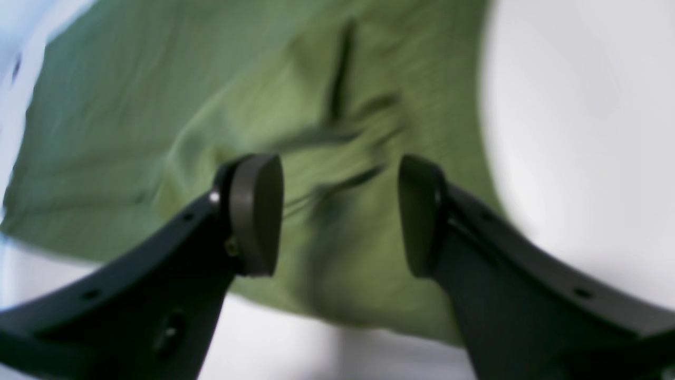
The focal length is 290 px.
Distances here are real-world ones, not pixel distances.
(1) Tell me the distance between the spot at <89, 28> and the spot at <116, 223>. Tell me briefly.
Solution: Straight line: 0.307 meters.
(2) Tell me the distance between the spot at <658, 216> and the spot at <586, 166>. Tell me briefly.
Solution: Straight line: 0.030 meters.
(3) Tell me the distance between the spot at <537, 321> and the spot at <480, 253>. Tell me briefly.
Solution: Straight line: 0.018 meters.
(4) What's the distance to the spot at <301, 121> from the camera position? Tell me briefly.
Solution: Roughly 0.174 meters.
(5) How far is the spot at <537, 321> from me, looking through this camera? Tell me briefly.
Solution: It's 0.055 meters away.
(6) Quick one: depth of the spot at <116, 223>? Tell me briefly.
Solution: Approximately 0.282 meters.
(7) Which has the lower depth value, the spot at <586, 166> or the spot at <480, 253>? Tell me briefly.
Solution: The spot at <480, 253>.
